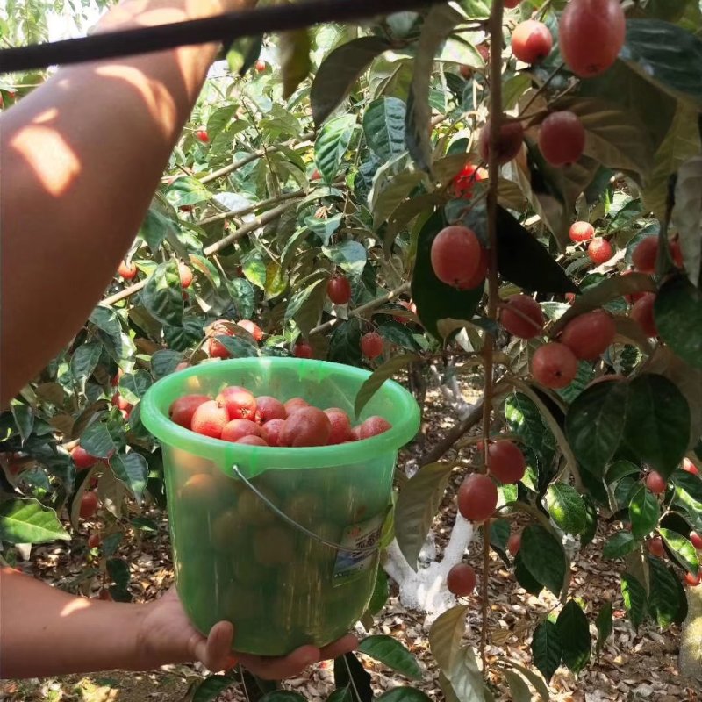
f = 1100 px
From the viewpoint of this photo, the red oval fruit at (455, 255) is 76 cm away.
Edge to edge, the red oval fruit at (455, 255) spans 3 cm.
For the green plastic bucket at (291, 482), the width is 24 cm.
The camera is separated from the metal wire handle at (295, 523) by 85 cm.
